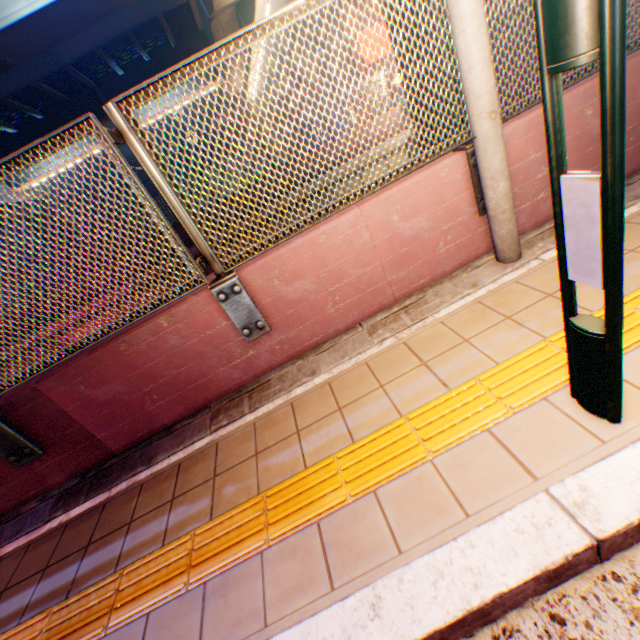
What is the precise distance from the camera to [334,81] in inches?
861

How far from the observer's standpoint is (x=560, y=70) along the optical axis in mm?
907

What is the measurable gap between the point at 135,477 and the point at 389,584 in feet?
7.58

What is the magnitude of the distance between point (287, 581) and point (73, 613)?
1.44m

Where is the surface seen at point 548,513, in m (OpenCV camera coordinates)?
(0.94, 0.80, 1.32)

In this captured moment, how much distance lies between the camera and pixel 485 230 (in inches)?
116

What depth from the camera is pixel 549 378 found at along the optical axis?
1.80m

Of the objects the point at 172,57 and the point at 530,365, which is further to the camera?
the point at 172,57

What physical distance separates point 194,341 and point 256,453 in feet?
3.58

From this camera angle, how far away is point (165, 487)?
245cm

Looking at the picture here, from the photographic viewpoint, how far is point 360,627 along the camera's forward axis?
4.23ft

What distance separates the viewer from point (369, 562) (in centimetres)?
146

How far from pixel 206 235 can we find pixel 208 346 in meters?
1.00

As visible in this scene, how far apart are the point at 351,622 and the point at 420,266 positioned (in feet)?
8.24

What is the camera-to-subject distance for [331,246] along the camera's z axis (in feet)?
8.80

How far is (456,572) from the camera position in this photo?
1297 mm

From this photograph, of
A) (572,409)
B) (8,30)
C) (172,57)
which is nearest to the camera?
(572,409)

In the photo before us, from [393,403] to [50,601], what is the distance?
8.40ft

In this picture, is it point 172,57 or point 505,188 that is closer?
point 505,188

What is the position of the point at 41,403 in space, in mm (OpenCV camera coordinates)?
(-2334, 700, 2682)

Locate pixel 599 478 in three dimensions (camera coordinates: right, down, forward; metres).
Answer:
(1.17, 0.66, 1.34)

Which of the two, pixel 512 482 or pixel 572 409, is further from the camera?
pixel 572 409

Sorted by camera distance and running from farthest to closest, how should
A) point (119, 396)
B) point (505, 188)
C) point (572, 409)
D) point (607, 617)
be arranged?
1. point (119, 396)
2. point (505, 188)
3. point (572, 409)
4. point (607, 617)
